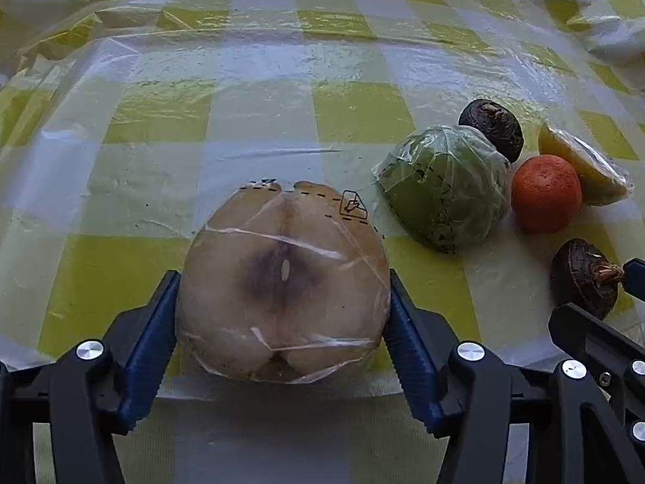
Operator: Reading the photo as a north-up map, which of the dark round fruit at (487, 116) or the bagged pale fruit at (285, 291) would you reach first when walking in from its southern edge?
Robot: the bagged pale fruit
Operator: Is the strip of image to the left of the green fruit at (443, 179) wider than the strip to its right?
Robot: yes
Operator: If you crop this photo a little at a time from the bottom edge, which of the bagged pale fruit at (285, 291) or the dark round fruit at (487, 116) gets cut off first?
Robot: the bagged pale fruit
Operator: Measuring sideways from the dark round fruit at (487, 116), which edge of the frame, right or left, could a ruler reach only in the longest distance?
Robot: left
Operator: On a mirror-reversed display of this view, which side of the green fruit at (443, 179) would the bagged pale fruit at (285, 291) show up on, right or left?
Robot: right
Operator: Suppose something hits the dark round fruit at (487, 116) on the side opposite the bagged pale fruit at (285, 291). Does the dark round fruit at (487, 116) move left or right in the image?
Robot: left
